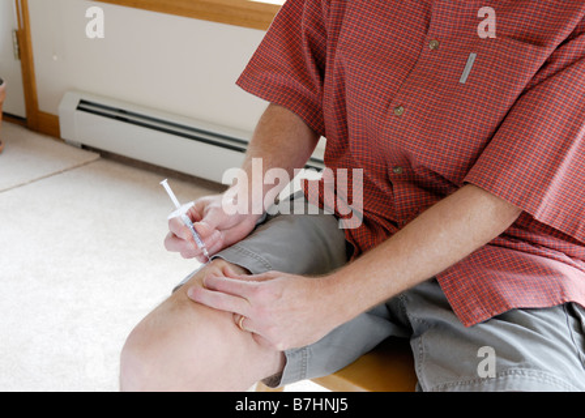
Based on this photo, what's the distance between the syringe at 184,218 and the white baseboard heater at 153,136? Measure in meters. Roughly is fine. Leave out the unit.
1.4
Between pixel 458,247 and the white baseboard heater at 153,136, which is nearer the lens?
pixel 458,247
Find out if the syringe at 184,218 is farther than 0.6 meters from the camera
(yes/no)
yes
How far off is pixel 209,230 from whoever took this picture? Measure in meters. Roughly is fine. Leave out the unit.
1.3
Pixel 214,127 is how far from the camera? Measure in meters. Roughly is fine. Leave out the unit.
2.5
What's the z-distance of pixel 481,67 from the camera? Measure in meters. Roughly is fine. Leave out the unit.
1.2
